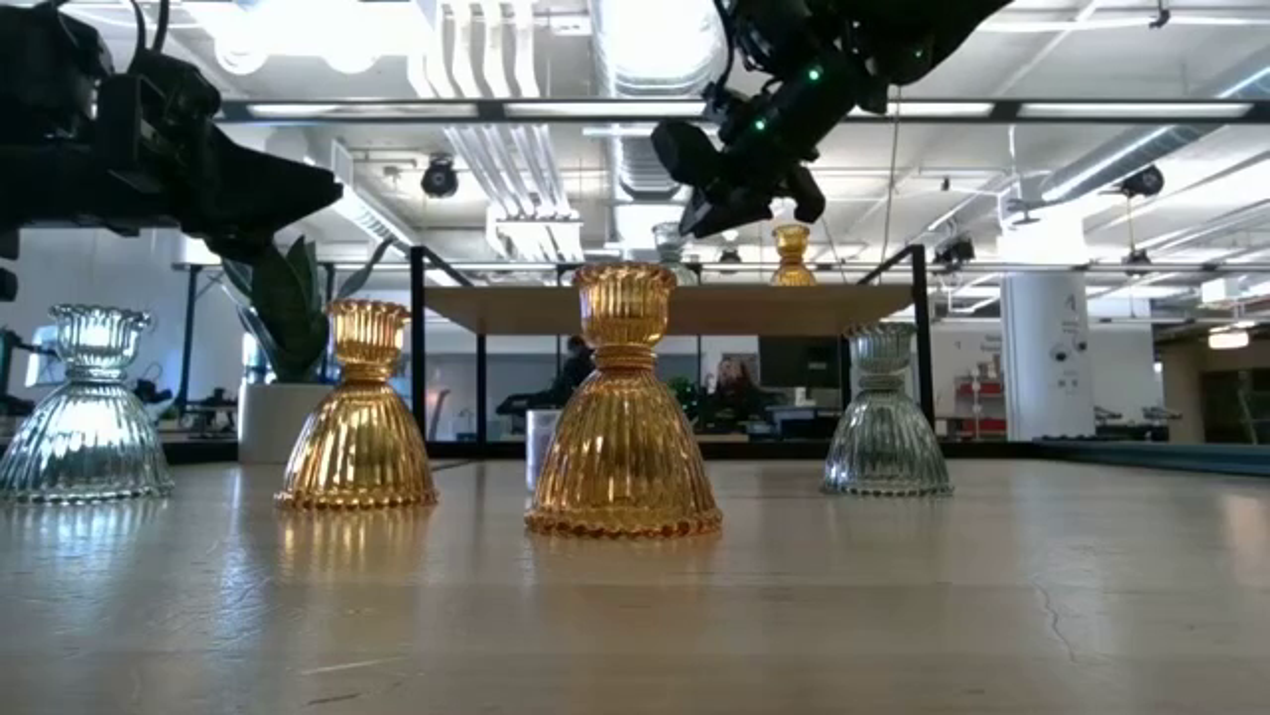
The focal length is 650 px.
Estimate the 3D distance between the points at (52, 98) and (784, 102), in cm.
50.2
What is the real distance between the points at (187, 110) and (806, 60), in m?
0.445
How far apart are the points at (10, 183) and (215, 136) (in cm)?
12.2
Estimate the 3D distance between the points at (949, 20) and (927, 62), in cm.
4.0
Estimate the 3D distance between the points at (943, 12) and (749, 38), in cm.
14.9
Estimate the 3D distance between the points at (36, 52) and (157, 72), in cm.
6.9
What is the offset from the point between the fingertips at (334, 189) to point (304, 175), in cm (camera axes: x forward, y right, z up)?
-2.0, -1.0, 0.4
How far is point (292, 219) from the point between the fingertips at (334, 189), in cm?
3.9
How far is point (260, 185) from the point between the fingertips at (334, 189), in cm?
4.5
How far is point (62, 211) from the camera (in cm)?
40.7
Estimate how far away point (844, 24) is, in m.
0.503
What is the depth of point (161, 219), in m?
0.415
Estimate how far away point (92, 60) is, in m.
0.432
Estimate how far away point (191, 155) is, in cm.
39.2
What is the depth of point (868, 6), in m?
0.477
